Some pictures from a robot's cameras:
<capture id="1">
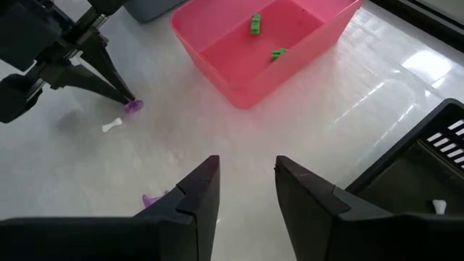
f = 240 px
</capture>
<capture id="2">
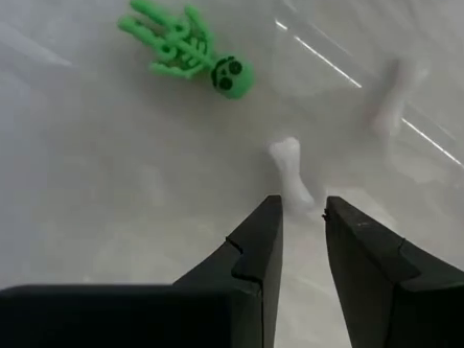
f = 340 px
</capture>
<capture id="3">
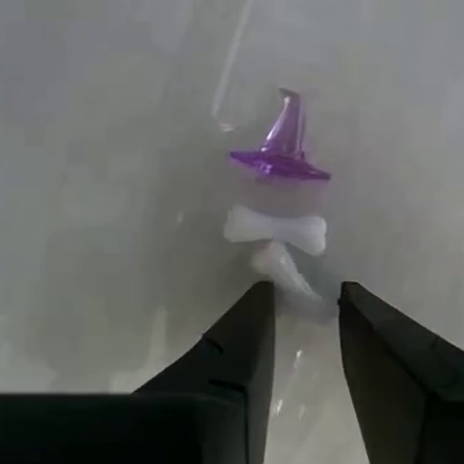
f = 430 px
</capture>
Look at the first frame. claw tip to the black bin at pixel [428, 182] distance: 21 cm
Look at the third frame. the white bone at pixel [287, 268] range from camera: 11 cm
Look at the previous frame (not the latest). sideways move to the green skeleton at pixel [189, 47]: 3 cm left
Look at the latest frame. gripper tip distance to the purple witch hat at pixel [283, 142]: 4 cm
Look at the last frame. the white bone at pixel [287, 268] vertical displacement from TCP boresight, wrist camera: 1 cm up
